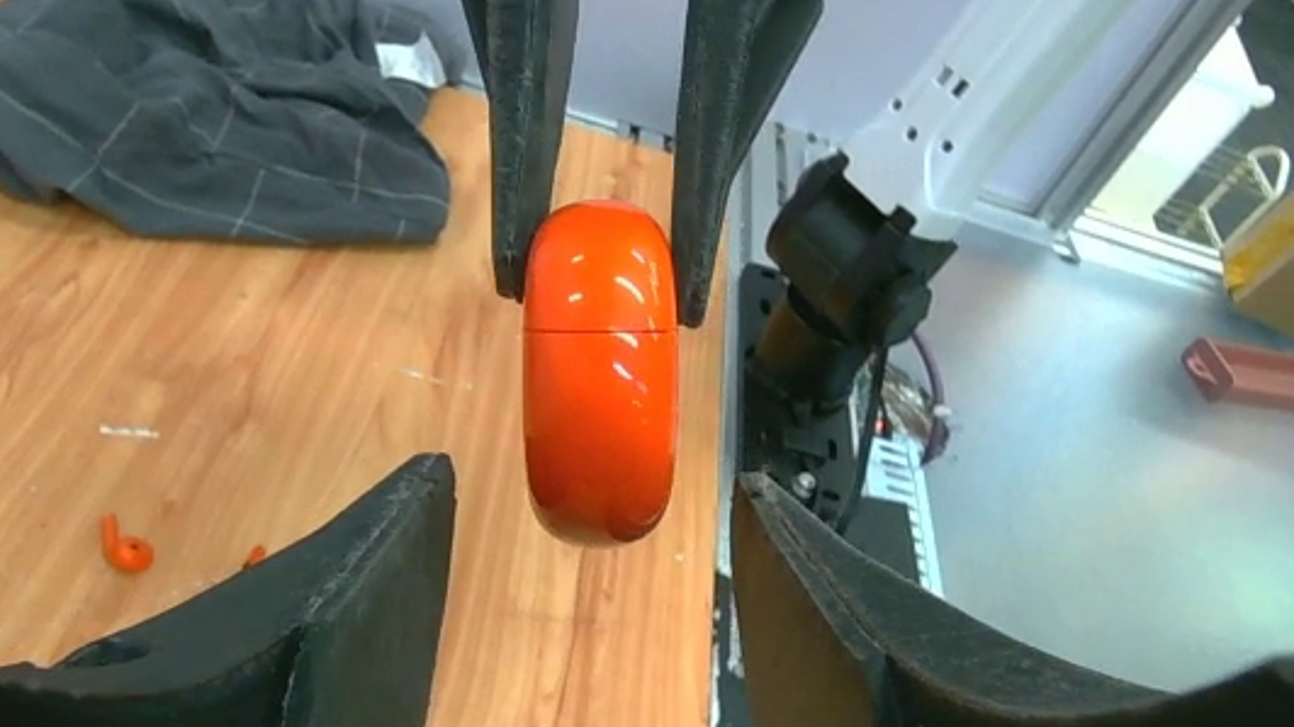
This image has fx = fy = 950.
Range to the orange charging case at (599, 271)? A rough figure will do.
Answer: I'd estimate 12 centimeters.
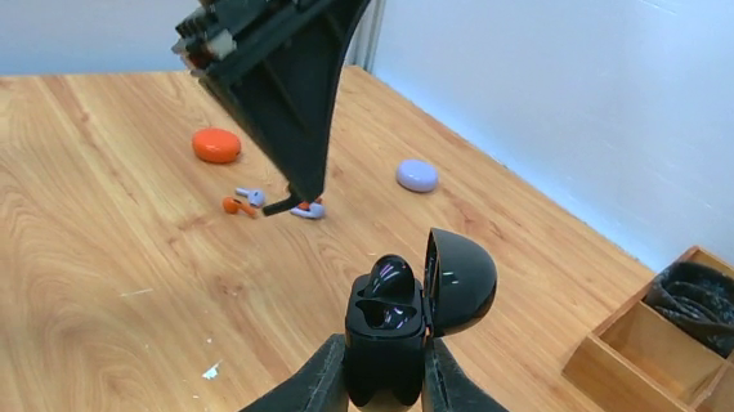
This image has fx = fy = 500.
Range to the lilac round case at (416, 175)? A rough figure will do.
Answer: I'd estimate 57 centimeters.
